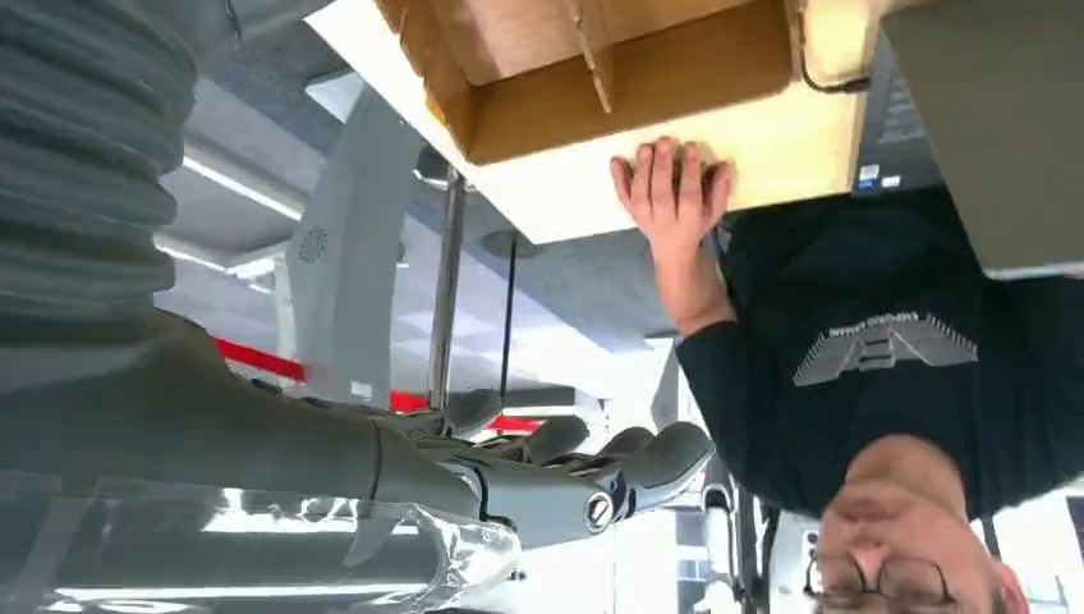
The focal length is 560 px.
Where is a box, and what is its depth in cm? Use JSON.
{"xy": [551, 73], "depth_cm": 34.6}
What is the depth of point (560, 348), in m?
4.260
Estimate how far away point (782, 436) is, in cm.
76.4
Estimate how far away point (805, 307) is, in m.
0.804
